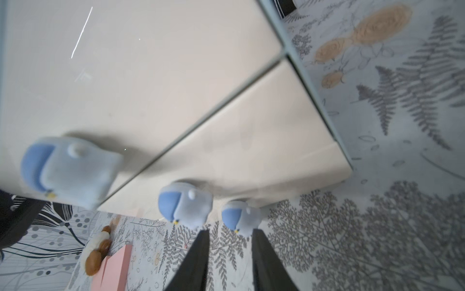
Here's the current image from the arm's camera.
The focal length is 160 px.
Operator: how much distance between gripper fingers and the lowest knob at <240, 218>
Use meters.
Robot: 0.029
